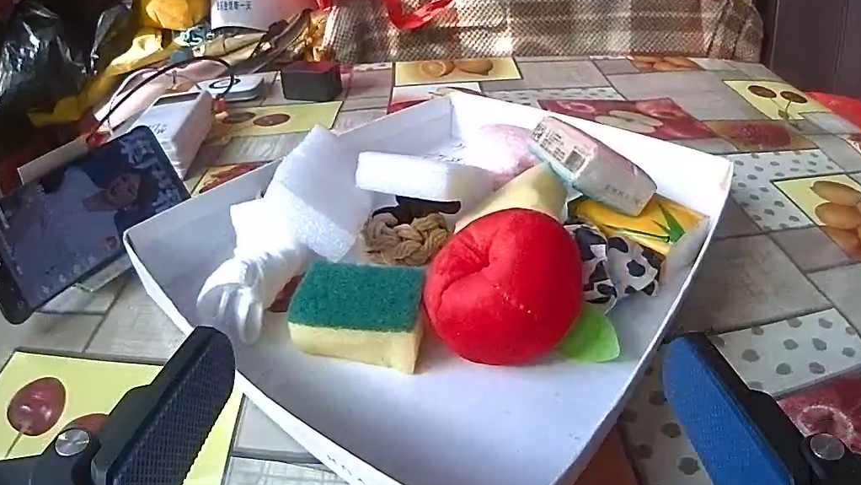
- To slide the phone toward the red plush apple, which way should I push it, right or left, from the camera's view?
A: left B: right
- B: right
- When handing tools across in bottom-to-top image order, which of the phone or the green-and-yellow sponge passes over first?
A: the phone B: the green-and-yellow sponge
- B: the green-and-yellow sponge
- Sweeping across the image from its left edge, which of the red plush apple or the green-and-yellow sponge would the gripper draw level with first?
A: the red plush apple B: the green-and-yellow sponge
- B: the green-and-yellow sponge
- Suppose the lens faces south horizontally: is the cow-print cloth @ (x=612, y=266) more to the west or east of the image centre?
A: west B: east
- A: west
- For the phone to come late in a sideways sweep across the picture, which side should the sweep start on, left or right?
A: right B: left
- A: right
